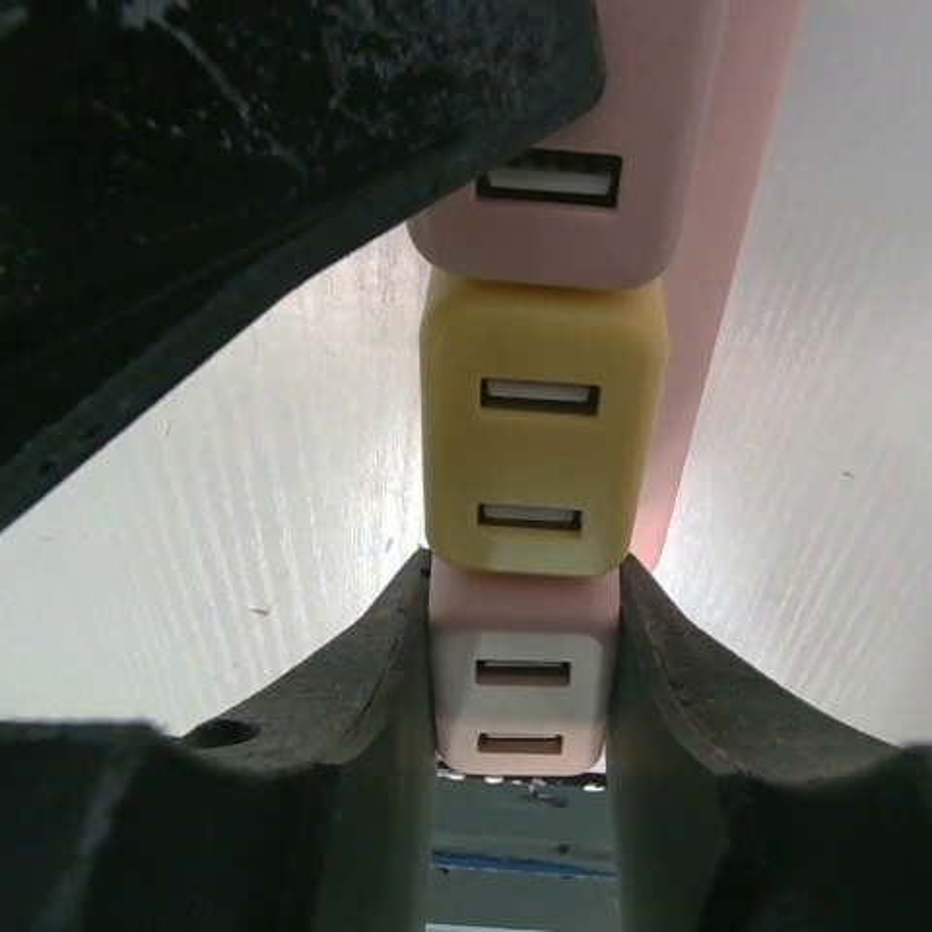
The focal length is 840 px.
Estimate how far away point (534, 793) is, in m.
0.283
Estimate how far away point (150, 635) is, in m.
0.232
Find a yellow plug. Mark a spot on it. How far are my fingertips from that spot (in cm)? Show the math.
Where the fingertips would meet: pixel (526, 561), depth ≈ 14.9 cm
Yellow plug: pixel (542, 358), depth ≈ 8.2 cm
Ahead = object depth - fingertip depth = 8.2 - 14.9 = -6.7 cm
Right of the fingertips ≈ 0.2 cm
Down from the fingertips ≈ -2.7 cm
Total distance = √(ahead² + right² + down²) = √((-6.7)² + 0.2² + (-2.7)²) = 7.2 cm
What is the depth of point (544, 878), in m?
0.319
